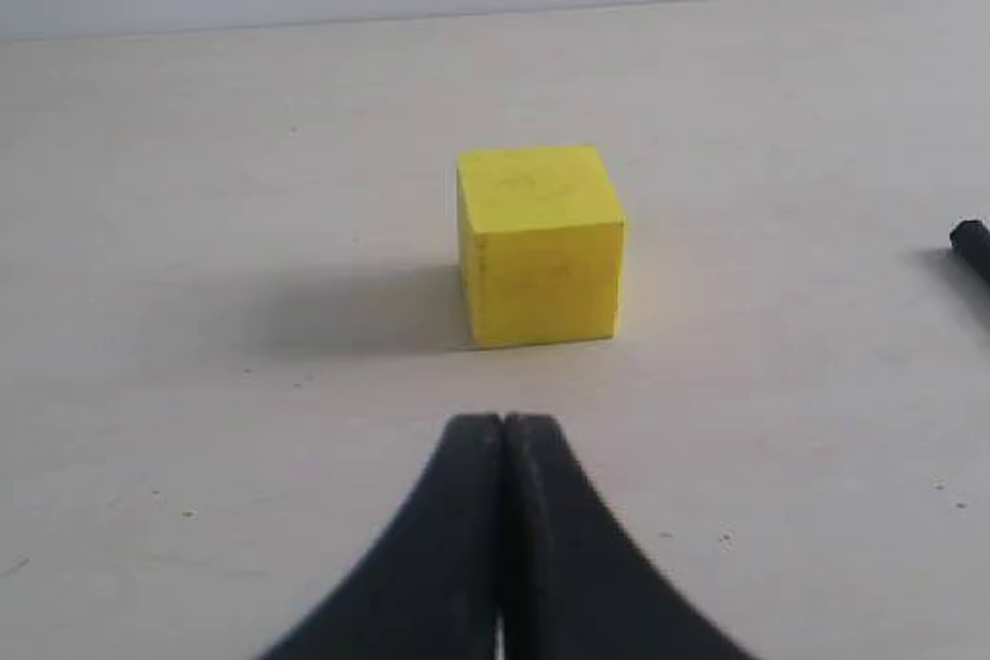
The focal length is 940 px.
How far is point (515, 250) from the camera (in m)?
0.352
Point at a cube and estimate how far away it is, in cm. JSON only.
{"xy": [540, 242], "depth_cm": 35.1}
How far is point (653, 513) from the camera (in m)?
0.317
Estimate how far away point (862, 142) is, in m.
0.505
